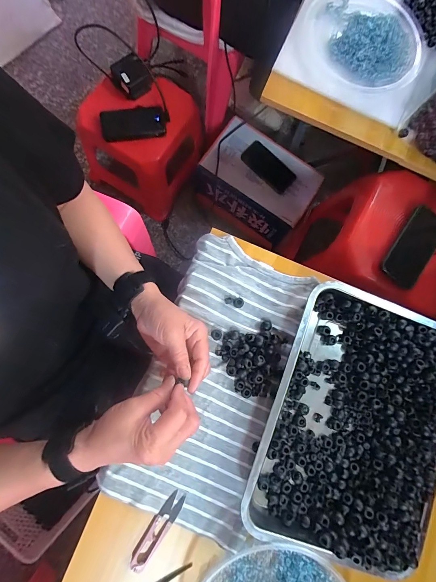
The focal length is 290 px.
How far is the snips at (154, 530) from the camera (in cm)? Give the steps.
Edges: (182, 494), (132, 571)
Real span ≈ 12.1 cm
Span in the image = √((182 − 132)² + (571 − 494)²) = 92 px
Depth = focal length × real span / span in the image = 290 × 12.1 / 92 = 38.1 cm
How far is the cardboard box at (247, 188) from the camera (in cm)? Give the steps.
Edges: (207, 150), (301, 218)
Real span ≈ 36.0 cm
Span in the image = √((301 − 207)² + (218 − 150)²) = 116 px
Depth = focal length × real span / span in the image = 290 × 36.0 / 116 = 90.0 cm
